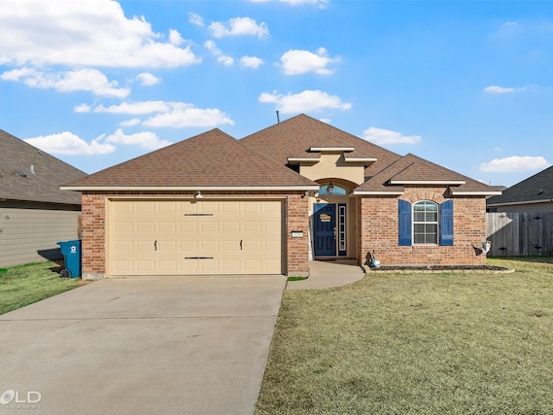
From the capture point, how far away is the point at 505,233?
18.0 m

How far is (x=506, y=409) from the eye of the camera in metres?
3.86

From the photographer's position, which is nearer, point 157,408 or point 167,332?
point 157,408

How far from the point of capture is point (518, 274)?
1223 centimetres

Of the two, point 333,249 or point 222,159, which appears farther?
point 333,249

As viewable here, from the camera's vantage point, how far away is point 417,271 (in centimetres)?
1242

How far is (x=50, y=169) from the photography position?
69.0 ft

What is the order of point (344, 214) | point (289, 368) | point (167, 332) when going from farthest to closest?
point (344, 214) > point (167, 332) > point (289, 368)

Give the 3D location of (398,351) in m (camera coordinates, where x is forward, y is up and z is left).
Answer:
(5.47, -2.02, -1.72)

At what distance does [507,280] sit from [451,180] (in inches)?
153

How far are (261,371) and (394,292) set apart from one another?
222 inches

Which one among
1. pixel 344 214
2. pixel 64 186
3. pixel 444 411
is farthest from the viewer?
pixel 344 214

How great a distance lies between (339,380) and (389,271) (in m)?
8.40

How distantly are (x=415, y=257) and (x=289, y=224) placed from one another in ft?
16.6

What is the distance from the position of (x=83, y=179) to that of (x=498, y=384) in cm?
1167

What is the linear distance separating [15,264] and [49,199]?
3.02 metres

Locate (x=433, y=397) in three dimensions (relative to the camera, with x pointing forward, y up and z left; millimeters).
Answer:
(4133, -2014, -1674)

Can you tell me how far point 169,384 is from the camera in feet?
15.1

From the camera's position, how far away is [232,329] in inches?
261

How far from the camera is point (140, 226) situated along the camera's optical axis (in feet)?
39.4

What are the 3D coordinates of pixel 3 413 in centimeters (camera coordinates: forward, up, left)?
(404, -208, 276)

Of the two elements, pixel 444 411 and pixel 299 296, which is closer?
pixel 444 411

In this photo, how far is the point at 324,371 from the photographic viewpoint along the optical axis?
15.8ft
